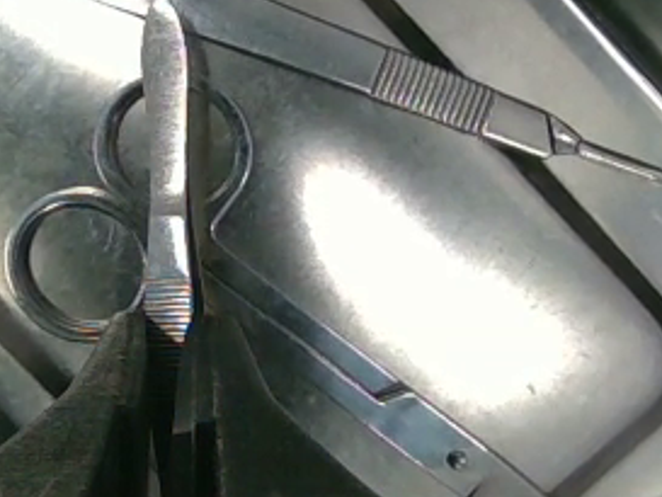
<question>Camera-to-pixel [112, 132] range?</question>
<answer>~16.8 cm</answer>
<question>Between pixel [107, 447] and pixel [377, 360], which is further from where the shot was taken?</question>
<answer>Pixel [377, 360]</answer>
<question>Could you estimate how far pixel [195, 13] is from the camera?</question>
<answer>~16.6 cm</answer>
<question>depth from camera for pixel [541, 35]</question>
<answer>~17.3 cm</answer>
